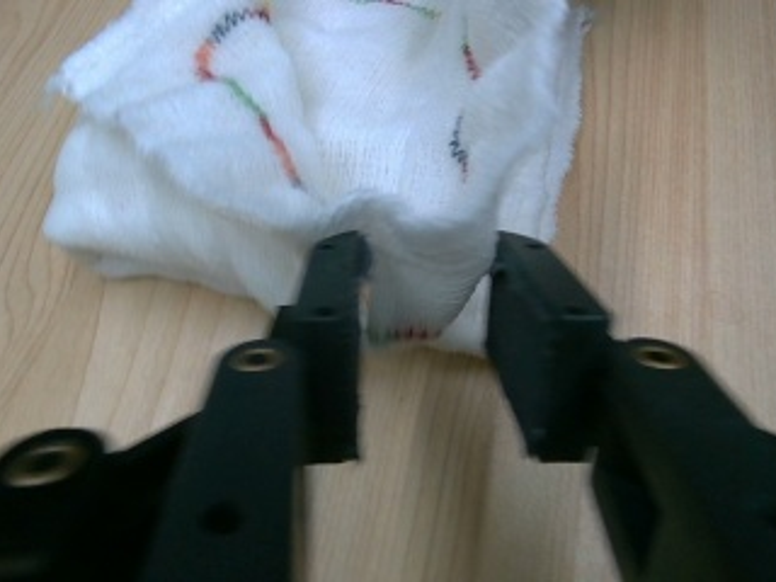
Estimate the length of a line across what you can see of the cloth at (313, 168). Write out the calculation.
Real size ~ 13.3 cm
Endpoints: (59, 159), (560, 177)
Size in pixels = sqrt((560 - 59)**2 + (177 - 159)**2) = 501 px
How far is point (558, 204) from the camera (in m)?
0.150
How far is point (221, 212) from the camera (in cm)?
11.1
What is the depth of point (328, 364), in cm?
7.9
